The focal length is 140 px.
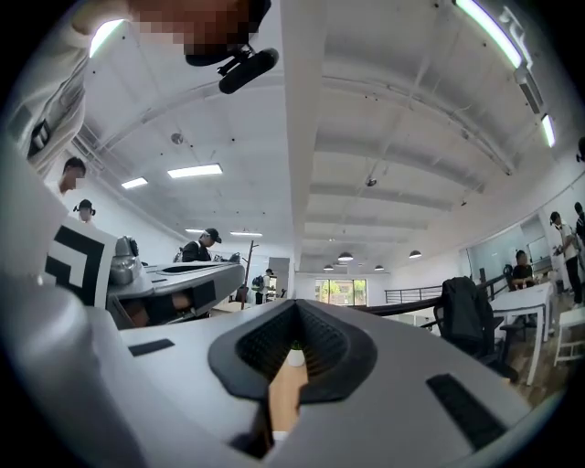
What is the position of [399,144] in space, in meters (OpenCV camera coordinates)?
(1.988, -1.686, 2.001)

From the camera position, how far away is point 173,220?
16.631 feet

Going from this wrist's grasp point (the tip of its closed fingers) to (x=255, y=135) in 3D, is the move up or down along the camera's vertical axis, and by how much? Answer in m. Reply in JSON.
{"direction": "up", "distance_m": 1.876}

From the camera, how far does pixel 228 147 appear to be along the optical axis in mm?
2433

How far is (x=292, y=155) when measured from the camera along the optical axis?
102.3cm

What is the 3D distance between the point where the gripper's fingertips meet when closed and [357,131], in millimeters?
2814

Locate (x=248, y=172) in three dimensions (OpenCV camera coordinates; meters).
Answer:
(-1.149, -1.487, 3.117)

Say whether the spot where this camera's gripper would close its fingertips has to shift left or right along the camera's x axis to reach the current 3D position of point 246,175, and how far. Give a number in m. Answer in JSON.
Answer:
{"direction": "left", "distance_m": 1.221}

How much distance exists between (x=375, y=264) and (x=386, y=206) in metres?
3.865

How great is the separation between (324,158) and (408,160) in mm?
1765

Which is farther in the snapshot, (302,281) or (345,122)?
(302,281)

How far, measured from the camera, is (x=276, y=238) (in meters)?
5.798

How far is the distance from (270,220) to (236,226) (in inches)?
66.23

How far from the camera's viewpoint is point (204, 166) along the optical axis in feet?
6.131

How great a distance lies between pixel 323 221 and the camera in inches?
187.78

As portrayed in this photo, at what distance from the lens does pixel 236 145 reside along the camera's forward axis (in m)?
2.410

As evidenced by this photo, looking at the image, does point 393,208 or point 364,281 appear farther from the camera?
point 364,281

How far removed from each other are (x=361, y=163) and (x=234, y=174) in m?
3.009

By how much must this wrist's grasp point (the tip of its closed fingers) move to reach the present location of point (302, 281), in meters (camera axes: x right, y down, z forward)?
(0.323, 2.210, 6.251)

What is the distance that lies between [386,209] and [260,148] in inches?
163.60

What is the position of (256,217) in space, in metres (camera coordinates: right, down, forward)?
(-1.503, -0.627, 5.205)

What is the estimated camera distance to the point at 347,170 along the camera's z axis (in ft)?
9.516

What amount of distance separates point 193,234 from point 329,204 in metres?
6.481

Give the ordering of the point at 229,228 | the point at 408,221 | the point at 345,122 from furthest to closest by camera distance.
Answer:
the point at 229,228
the point at 408,221
the point at 345,122

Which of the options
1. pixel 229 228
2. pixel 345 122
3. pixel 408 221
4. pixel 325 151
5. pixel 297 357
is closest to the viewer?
pixel 297 357

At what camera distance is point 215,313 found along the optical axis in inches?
58.88

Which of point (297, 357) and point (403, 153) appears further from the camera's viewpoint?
point (403, 153)
